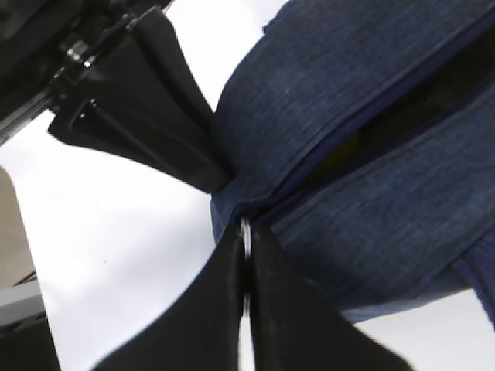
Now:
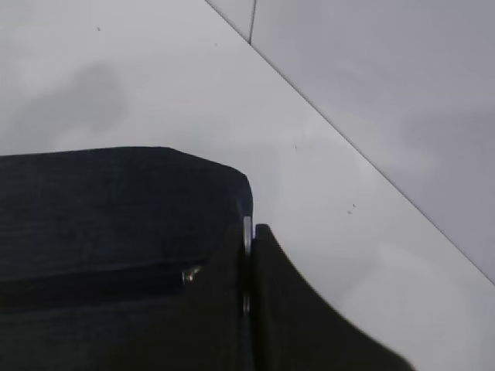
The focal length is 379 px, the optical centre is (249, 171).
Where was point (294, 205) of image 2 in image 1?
out of view
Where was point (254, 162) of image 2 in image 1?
out of view
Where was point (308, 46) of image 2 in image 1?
out of view
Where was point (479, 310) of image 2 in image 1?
out of view
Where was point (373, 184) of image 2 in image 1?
out of view
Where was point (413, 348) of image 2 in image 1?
out of view
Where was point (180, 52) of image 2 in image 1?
out of view
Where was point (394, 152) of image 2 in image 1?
out of view
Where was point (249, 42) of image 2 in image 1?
out of view
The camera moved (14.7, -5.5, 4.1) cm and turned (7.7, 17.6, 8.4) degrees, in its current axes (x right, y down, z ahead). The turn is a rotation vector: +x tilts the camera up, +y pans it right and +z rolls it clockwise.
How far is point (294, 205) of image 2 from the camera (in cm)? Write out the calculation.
Match in image 1: out of view, so can't triangulate
Depth ≈ 33.9 cm
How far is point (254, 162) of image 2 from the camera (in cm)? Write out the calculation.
Match in image 1: out of view, so can't triangulate
Depth ≈ 35.7 cm
